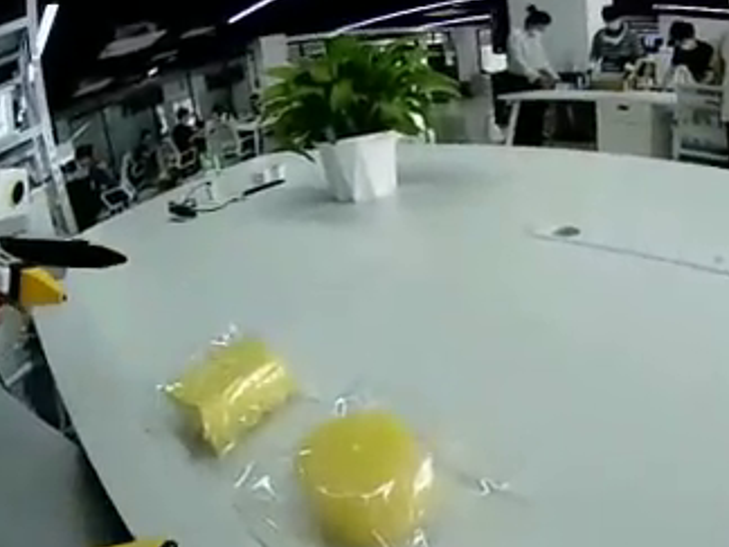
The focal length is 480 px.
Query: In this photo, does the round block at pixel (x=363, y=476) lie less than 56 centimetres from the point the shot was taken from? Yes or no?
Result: Yes
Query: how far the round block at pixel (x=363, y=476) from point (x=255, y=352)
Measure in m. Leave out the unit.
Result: 0.181
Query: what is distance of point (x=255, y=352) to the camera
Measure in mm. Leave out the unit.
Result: 390
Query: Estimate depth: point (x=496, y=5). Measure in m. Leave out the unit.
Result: 5.687
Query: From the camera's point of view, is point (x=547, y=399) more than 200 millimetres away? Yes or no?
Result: Yes
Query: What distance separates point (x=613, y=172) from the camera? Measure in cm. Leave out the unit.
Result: 86.4
